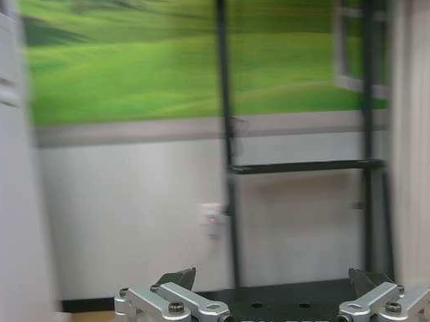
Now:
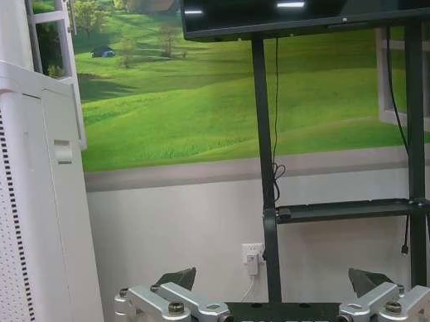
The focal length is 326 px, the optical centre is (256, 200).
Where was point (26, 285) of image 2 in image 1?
out of view
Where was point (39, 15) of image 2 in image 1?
out of view
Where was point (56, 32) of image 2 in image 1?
out of view
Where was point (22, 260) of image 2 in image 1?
out of view
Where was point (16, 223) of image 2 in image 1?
out of view
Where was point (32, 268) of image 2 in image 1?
out of view
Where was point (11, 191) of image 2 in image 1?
out of view
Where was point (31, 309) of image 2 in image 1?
out of view
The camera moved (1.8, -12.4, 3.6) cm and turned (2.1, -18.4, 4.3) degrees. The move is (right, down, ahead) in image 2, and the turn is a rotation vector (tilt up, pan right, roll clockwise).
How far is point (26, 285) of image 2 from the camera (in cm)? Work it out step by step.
Match in image 1: out of view, so can't triangulate
Estimated depth: about 85.0 cm
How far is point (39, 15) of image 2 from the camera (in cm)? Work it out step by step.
Match in image 1: out of view, so can't triangulate
Estimated depth: about 127.6 cm
